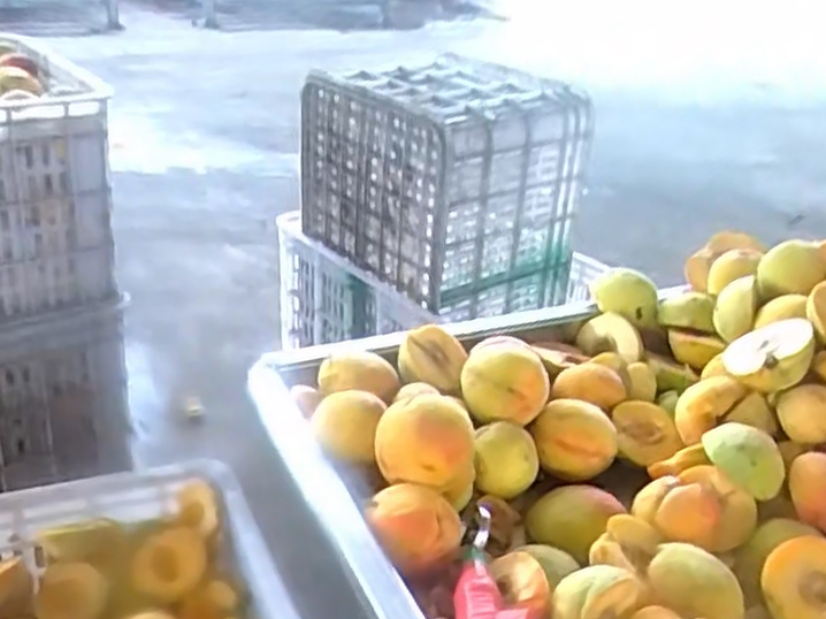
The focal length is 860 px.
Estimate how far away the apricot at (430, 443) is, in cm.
53.9
